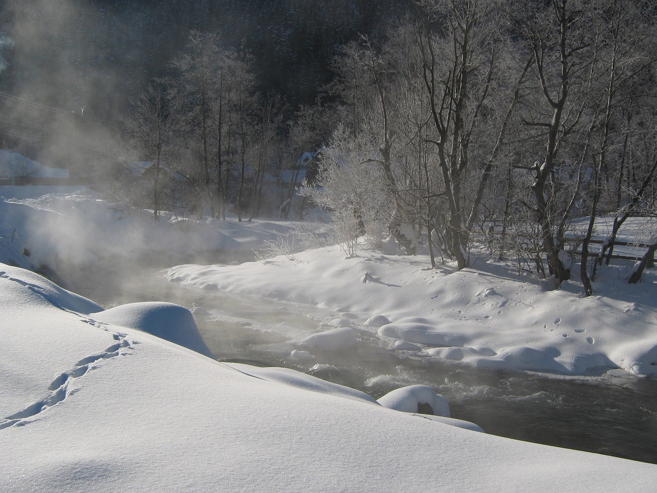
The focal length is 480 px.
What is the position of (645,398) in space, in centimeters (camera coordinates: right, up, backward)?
(437, -210, -669)

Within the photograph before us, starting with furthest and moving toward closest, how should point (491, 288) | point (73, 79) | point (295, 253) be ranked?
point (73, 79), point (295, 253), point (491, 288)

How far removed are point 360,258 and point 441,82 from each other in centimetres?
484

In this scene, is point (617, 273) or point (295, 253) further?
point (295, 253)

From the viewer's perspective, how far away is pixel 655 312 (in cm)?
849

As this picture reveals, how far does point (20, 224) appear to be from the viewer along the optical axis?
1658 centimetres

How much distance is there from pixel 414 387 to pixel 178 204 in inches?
967

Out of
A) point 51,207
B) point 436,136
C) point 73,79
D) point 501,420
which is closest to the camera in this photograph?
point 501,420

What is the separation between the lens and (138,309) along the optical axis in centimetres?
590

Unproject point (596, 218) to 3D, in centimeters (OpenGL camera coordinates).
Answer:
(721, 75, -1303)

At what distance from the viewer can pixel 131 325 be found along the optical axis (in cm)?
545

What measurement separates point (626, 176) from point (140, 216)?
60.8ft

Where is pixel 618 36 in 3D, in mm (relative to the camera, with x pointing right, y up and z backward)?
(5378, 3885, -8984)

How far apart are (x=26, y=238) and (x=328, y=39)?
155 feet

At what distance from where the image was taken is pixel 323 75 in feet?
166

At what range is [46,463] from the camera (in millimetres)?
2057

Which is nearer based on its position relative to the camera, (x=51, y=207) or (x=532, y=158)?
(x=532, y=158)

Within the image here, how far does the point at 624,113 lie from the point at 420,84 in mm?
5774

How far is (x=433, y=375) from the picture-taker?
7.45 metres

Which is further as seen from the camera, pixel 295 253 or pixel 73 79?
pixel 73 79

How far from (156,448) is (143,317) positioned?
3.70 m

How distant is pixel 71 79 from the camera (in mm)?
47656

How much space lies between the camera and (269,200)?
35906 mm
